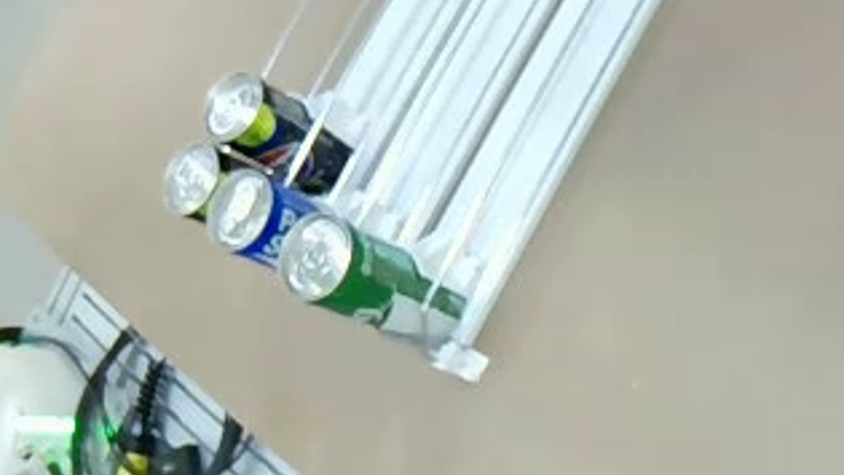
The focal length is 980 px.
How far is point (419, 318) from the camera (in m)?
0.591
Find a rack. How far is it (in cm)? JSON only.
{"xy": [483, 68], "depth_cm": 67.5}
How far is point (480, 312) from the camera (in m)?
0.637
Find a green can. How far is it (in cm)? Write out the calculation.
Position in the image: (336, 267)
Endpoints: (353, 318), (389, 243)
Size in pixels = √((389 − 353)² + (318 − 243)²) = 83 px
Actual size ≈ 4.8 cm
Depth = focal length × actual size / size in pixels = 980 × 4.8 / 83 = 56.7 cm
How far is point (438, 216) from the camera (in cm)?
66.6
